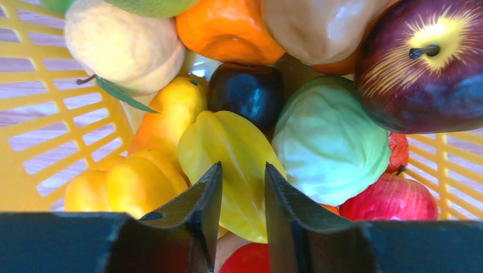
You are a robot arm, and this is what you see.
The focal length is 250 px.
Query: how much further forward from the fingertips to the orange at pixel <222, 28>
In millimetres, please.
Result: 68 mm
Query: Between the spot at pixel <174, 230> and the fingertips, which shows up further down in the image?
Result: the spot at pixel <174, 230>
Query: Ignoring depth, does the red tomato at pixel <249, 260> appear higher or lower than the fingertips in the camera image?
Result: lower
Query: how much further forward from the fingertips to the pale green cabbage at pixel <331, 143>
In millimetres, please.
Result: 16 mm
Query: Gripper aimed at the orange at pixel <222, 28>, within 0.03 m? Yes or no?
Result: no
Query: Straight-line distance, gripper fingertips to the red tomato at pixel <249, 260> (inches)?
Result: 3.2 in
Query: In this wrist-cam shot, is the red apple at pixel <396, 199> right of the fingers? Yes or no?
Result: yes
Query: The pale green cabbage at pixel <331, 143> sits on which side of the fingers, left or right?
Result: right
